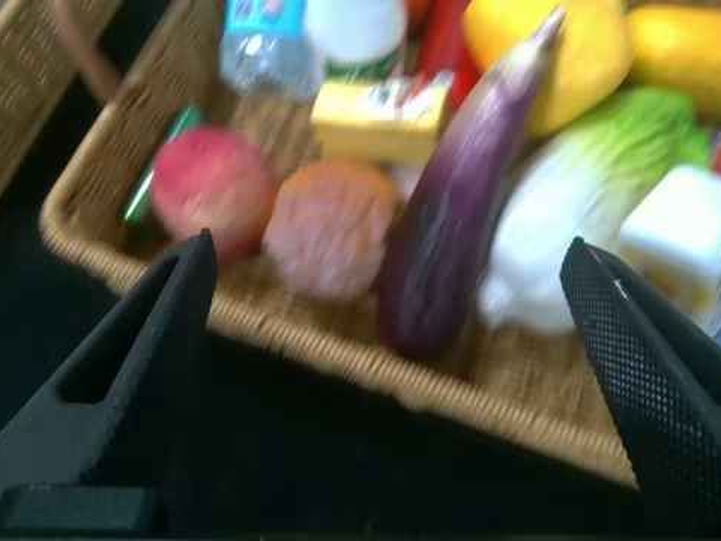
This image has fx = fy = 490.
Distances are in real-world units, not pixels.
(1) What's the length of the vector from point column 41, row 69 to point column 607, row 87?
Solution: approx. 35.1 centimetres
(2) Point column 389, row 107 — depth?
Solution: approx. 23.3 centimetres
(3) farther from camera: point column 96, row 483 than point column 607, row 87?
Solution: no
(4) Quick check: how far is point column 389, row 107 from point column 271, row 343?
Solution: approx. 15.1 centimetres
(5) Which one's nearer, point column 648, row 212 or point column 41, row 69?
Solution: point column 648, row 212
